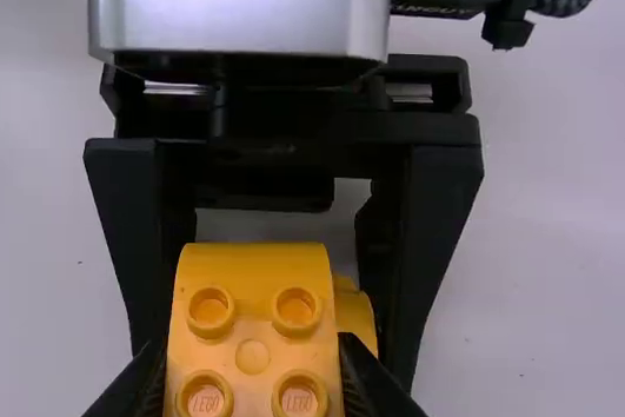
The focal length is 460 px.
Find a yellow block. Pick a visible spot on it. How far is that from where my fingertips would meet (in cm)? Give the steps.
Where the fingertips would meet: at (259, 361), depth ~ 9.5 cm
Yellow block: at (252, 379), depth ~ 8.5 cm
Ahead = object depth - fingertip depth = 8.5 - 9.5 = -1.0 cm
Right of the fingertips ~ -0.1 cm
Down from the fingertips ~ 0.0 cm
Straight-line distance = sqrt(ahead**2 + right**2 + down**2) = sqrt((-1.0)**2 + (-0.1)**2 + 0.0**2) = 1.0 cm
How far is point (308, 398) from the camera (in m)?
0.08
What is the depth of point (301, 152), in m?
0.12
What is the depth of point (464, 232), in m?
0.18
